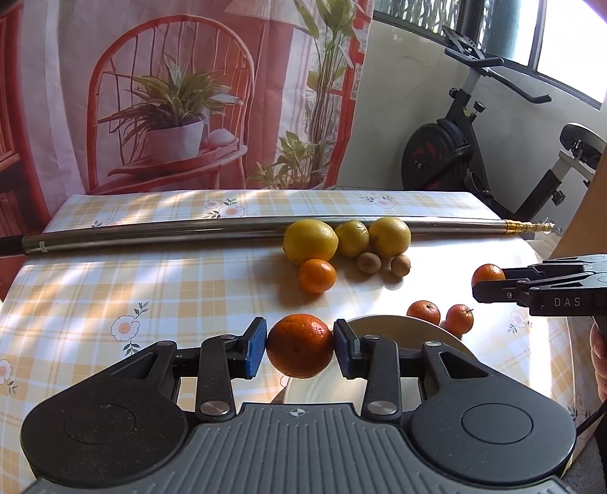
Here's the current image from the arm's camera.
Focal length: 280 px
Need depth of pixel x=424, y=330 from the camera.
A) 504 mm
B) 253 mm
C) 1003 mm
D) 1999 mm
B
I need to know which is nearer the camera, pixel x=159, y=304 or pixel x=344, y=338.
A) pixel x=159, y=304
B) pixel x=344, y=338
B
How far from the camera would you say pixel x=113, y=83 is?
A) 169 mm
B) 805 mm
C) 368 mm
D) 1757 mm
C
